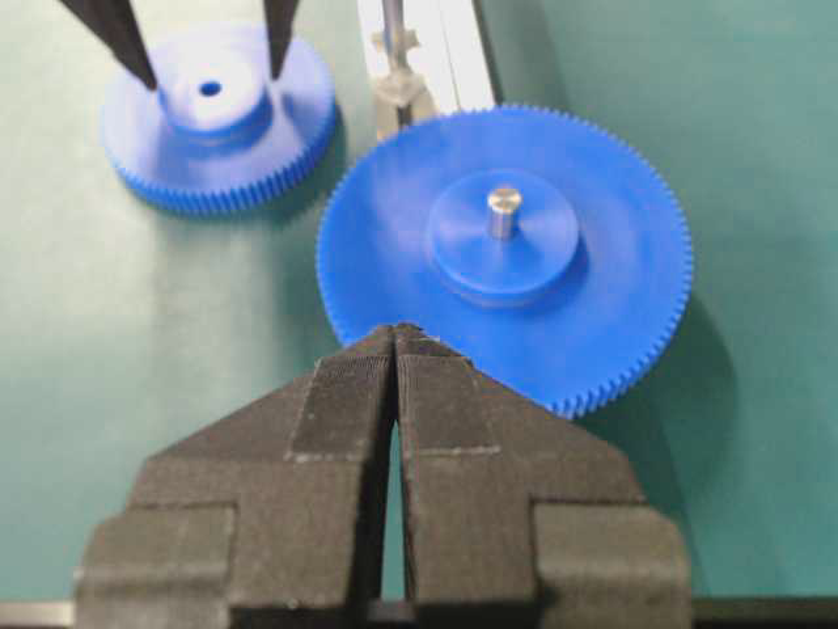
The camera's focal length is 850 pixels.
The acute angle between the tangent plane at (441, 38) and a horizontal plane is 4°.
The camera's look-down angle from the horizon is 60°.
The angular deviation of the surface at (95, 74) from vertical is 90°.
